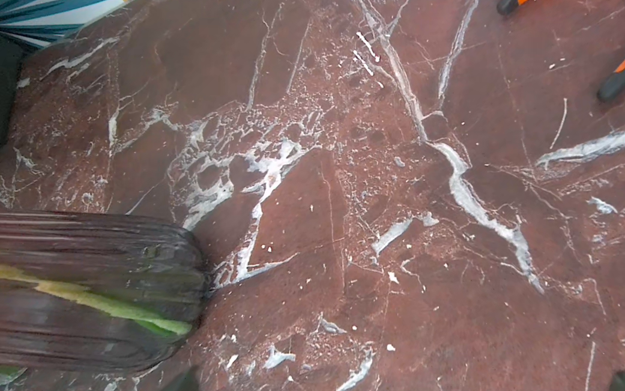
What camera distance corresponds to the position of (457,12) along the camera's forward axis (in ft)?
0.95

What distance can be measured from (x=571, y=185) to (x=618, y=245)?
0.04 metres

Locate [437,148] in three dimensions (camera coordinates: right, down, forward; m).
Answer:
(0.089, -0.032, 0.275)

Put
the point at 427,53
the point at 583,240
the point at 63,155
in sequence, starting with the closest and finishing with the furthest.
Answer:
the point at 583,240, the point at 427,53, the point at 63,155

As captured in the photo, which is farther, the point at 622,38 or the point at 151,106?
the point at 151,106

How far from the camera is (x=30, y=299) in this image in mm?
265

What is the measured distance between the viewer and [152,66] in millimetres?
471

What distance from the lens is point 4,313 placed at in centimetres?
25.6

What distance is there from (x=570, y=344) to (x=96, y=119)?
493mm

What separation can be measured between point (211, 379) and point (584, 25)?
355mm

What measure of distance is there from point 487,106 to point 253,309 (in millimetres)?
221

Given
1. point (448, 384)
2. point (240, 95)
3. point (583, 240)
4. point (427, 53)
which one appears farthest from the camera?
point (240, 95)

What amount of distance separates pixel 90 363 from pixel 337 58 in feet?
0.86

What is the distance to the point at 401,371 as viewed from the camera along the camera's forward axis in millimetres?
254

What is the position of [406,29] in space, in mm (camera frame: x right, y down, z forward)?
(76, -126, 313)

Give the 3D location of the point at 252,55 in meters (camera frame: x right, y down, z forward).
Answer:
(-0.053, -0.125, 0.397)

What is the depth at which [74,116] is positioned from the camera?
51.9 centimetres

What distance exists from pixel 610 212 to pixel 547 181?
39 mm

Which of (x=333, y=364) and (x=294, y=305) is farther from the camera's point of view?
(x=294, y=305)

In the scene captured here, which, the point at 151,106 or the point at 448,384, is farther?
the point at 151,106

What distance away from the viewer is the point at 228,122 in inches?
15.37

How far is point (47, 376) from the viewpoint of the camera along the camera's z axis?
42.3 centimetres

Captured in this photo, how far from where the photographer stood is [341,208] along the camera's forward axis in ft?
1.00
